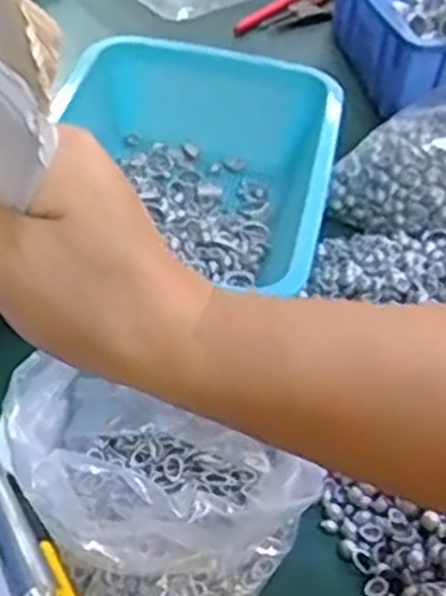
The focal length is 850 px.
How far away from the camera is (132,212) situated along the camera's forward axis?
0.276m

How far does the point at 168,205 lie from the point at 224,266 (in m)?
0.074

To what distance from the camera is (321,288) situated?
57.0 cm

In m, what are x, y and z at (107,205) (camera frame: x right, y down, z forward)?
(-0.036, -0.028, 0.269)

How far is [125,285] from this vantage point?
262 millimetres

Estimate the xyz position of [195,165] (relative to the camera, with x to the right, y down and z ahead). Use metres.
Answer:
(-0.022, -0.099, 0.677)

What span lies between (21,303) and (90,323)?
0.022m

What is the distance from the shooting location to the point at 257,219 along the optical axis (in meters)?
0.637

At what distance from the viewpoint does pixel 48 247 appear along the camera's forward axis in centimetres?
25.6

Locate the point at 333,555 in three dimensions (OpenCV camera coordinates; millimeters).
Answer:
(59, 138, 447)

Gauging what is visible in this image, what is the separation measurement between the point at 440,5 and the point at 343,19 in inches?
3.26

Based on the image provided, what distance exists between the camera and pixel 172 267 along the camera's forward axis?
0.909 ft

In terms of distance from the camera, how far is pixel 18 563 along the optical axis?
1.351ft

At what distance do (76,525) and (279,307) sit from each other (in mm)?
160

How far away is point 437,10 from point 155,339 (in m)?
0.621

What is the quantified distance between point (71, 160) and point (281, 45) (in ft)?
2.027

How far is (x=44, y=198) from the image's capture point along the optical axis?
26.2cm

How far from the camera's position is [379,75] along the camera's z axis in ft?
2.514
